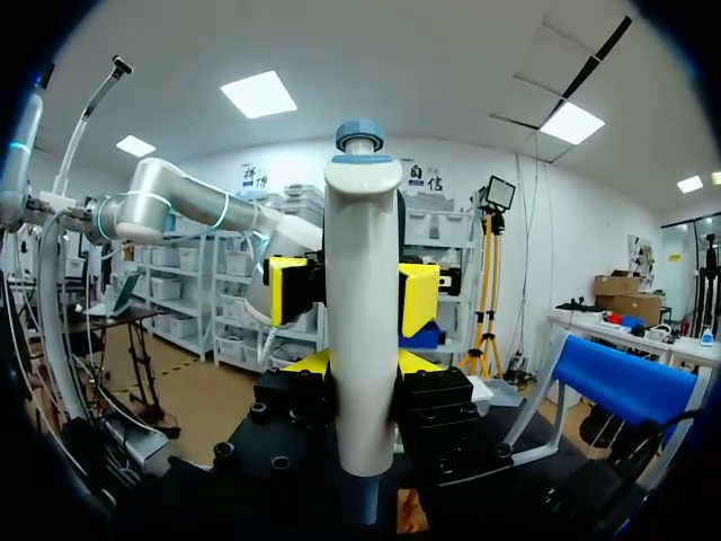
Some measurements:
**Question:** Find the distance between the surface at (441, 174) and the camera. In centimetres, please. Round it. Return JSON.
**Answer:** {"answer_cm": 233}

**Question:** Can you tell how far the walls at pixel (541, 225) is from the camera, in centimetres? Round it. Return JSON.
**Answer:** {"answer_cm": 219}

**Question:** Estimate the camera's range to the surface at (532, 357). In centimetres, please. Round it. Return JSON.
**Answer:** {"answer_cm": 211}

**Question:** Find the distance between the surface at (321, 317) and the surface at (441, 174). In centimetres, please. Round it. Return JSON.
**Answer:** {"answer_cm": 187}

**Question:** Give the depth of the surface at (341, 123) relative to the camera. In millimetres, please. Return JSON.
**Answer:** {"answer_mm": 2210}

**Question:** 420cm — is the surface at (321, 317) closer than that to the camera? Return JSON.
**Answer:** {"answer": true}

